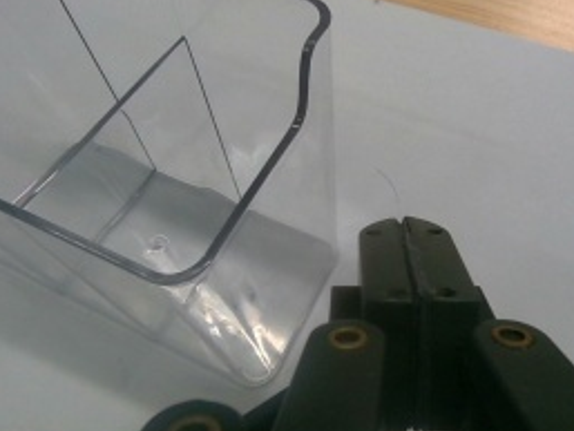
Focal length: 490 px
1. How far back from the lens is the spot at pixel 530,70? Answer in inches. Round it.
9 inches
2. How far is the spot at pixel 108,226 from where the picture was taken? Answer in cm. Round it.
20 centimeters
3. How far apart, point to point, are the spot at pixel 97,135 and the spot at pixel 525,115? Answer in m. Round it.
0.19 meters
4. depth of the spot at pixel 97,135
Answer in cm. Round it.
22 centimeters
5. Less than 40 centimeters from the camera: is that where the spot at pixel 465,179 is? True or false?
true
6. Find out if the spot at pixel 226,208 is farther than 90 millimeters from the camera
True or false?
true
